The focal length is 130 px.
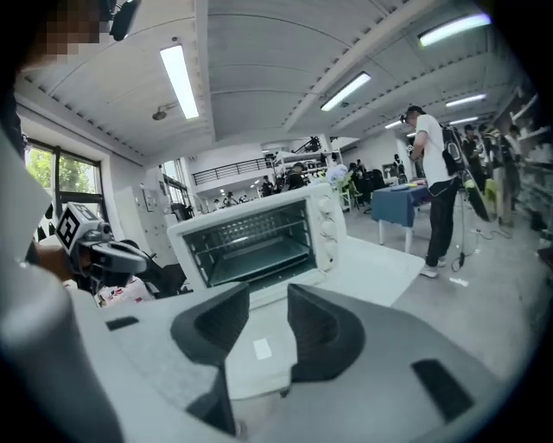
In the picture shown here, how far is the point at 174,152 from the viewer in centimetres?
247.6

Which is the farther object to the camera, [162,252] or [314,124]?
[314,124]

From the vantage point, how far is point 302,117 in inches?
107.95

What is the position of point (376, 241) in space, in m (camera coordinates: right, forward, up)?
(1.702, 1.771, -0.345)

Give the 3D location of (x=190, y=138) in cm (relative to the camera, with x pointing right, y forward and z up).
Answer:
(-188.4, 246.1, 192.7)

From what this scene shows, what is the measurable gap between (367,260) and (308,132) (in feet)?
13.692

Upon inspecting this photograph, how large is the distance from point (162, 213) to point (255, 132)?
2929 millimetres

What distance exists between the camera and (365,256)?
38.2cm

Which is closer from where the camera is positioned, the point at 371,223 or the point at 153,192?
the point at 153,192

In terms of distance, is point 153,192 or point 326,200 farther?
point 153,192

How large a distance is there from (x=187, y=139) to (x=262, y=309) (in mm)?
3600

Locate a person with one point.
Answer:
(432,172)

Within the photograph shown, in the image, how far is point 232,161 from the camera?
3.757 m

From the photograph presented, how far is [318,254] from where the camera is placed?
1.140 feet

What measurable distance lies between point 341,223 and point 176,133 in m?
3.315

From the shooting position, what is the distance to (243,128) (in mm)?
2821

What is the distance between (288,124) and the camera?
9.642 ft

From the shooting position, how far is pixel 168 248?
83.96 inches

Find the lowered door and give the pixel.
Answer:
(258, 346)
